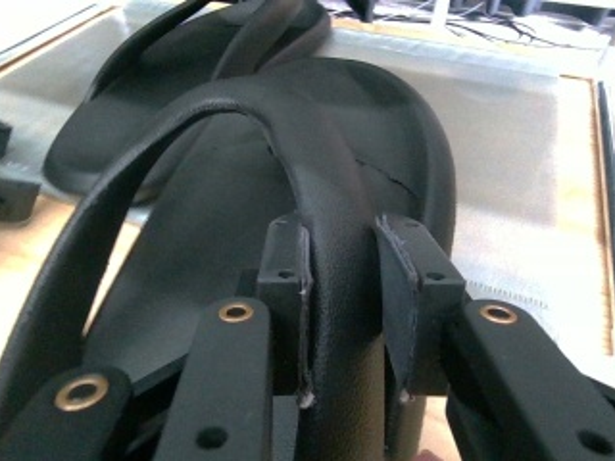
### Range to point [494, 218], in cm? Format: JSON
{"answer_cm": 23.0}

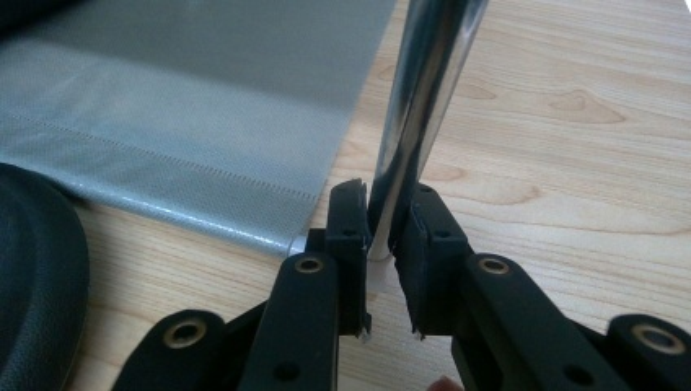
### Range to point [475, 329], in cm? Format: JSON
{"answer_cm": 7.0}

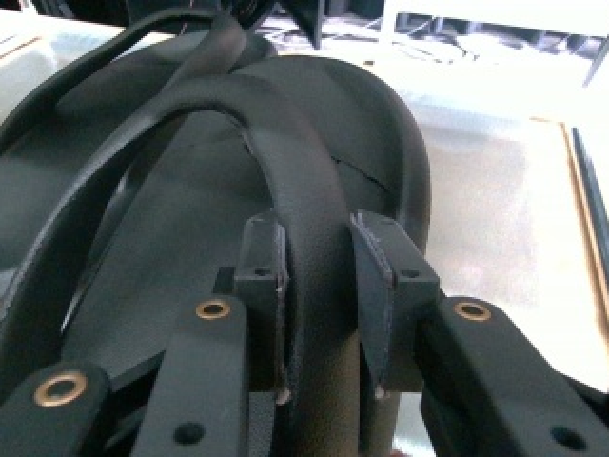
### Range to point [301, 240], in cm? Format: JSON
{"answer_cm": 9.3}

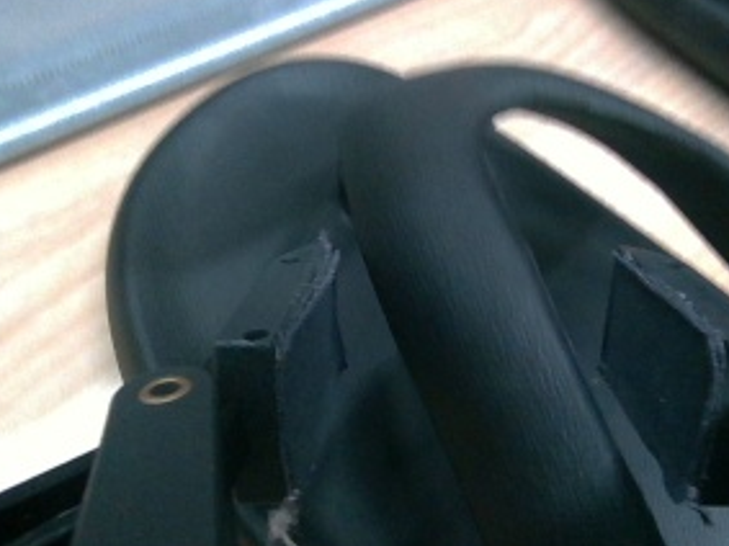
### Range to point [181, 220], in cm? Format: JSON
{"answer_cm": 14.2}

